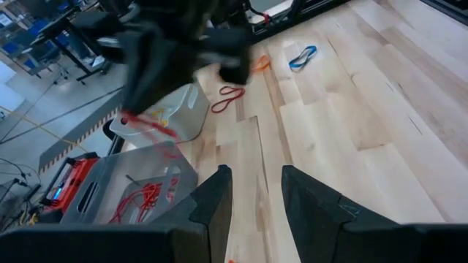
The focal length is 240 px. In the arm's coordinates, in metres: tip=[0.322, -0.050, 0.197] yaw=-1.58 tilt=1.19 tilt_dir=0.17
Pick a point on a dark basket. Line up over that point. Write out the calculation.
Dark basket: pixel (135, 191)
Going straight down, the gripper lands: below the picture
Offset right in the picture ≈ -0.313 m
Offset up in the picture ≈ 0.186 m
Picture right, in the arm's axes = (cos(yaw), sin(yaw)) = (cos(-1.58), sin(-1.58)) = (-0.009, -1.000)
Picture up, in the arm's axes = (-sin(yaw), cos(yaw)) = (1.000, -0.009)
Move = offset right × picture right + offset up × picture up = -0.313 × (-0.009, -1.000) + 0.186 × (1.000, -0.009) = (0.189, 0.311) m
Target = tip + move = (0.322, -0.050) + (0.189, 0.311) = (0.511, 0.261) m
Length of the move = √(0.189² + 0.311²) = 0.364 m
Lined up already (within 0.02 m)? 0.364 ≥ 0.02, so no
